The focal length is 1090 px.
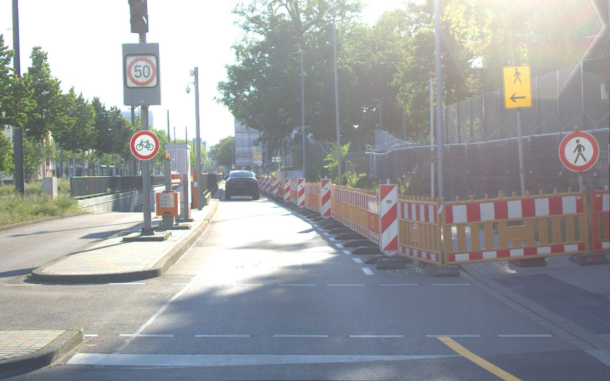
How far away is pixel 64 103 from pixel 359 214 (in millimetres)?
23903

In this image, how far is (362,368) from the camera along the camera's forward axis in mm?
8648

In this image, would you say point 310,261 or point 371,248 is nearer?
point 310,261

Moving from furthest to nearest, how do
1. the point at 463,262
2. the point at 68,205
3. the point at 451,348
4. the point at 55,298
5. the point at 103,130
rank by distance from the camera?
the point at 103,130, the point at 68,205, the point at 463,262, the point at 55,298, the point at 451,348

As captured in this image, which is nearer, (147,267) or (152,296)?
(152,296)

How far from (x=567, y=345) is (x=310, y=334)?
239cm

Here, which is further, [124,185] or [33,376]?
[124,185]

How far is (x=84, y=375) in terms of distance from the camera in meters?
8.17

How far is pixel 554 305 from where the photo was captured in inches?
487

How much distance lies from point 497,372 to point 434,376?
1.72 feet

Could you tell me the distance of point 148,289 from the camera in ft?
46.5

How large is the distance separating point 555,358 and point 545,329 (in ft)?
5.89

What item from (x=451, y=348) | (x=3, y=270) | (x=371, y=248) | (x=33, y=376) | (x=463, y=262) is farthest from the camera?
(x=371, y=248)

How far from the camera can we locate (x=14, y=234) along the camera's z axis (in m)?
26.6

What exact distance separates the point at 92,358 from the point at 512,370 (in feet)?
11.2

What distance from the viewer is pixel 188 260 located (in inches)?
742

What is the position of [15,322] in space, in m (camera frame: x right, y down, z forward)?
(-2.92, 1.37, 11.04)

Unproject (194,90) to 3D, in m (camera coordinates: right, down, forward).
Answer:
(-4.00, -3.55, 40.30)

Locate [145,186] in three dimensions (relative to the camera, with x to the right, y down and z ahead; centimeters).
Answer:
(-1092, -2, 7550)

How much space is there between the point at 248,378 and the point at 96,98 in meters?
50.6

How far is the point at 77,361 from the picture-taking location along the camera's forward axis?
875 cm

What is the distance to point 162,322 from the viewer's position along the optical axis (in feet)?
36.2

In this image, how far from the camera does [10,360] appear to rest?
8.15 m
